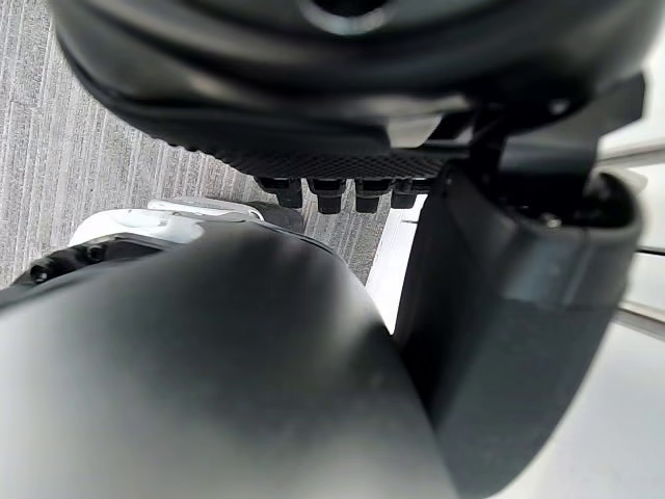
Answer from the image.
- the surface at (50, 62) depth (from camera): 500 millimeters
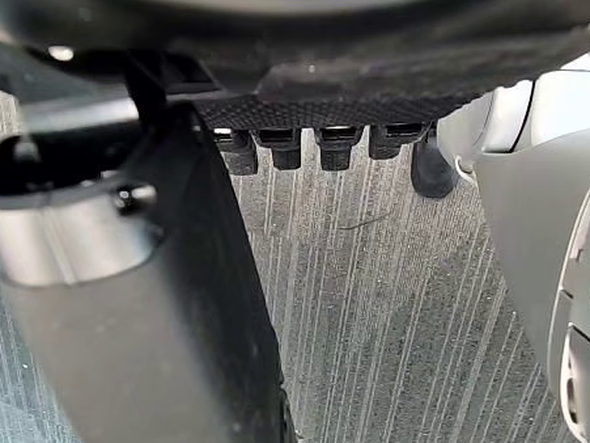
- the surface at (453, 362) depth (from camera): 653 millimeters
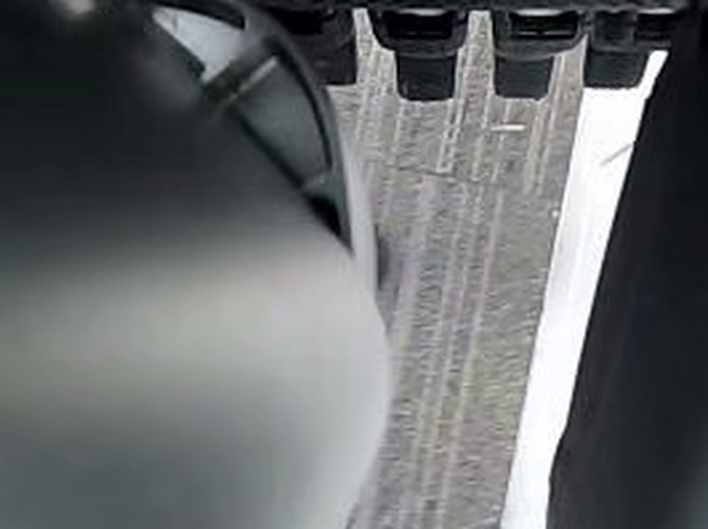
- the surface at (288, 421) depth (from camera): 117 millimeters
